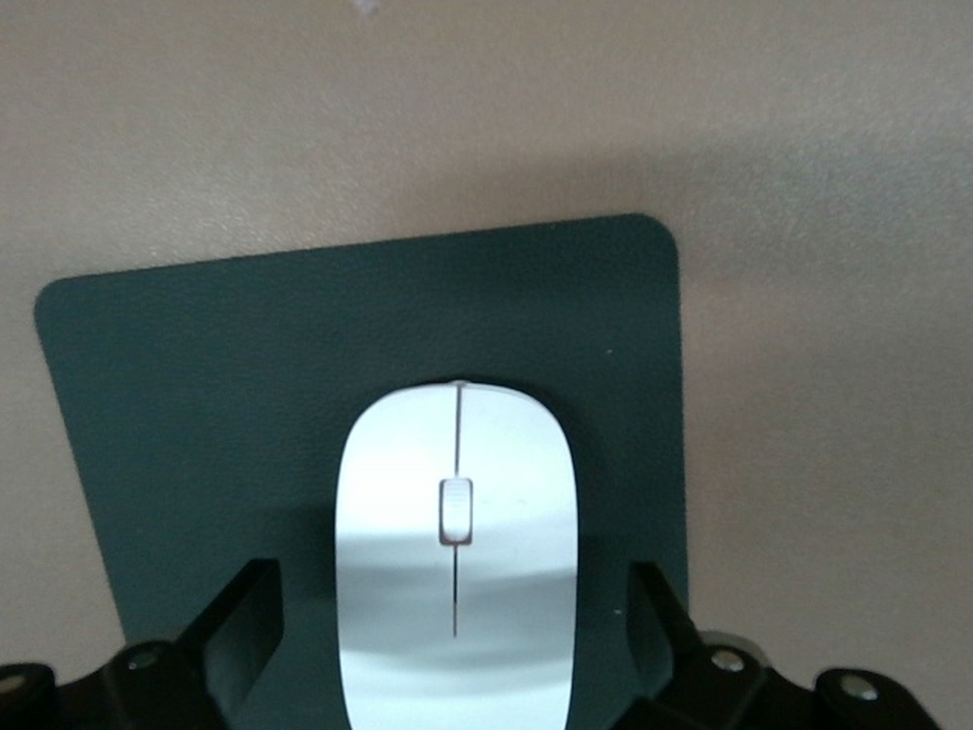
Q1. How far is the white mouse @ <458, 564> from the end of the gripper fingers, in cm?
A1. approximately 3.4 centimetres

